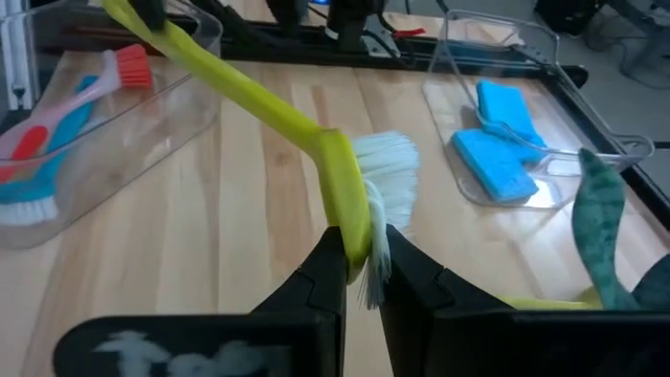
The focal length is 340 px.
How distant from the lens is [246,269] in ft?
0.96

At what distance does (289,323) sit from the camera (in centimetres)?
3.5

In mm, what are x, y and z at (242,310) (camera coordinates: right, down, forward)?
(-72, 99, 272)

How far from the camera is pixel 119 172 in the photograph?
0.32 m

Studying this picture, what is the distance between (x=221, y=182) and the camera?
34.2 cm

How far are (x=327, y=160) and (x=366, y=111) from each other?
1.179ft

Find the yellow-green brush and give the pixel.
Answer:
[251, 110]

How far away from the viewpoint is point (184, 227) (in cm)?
30.6

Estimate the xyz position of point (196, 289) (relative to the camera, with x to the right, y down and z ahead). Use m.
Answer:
(-0.110, 0.084, 0.275)

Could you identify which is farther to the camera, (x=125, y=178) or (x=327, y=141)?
(x=125, y=178)

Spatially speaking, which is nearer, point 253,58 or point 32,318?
point 32,318

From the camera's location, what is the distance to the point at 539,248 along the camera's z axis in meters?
0.37

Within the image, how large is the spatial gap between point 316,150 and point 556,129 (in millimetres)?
528

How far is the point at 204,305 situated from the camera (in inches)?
10.60

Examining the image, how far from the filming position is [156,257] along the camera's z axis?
0.935 feet

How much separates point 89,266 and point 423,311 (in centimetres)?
29.8

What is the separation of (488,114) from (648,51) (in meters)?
3.19

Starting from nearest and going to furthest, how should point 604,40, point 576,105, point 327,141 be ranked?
point 327,141, point 576,105, point 604,40
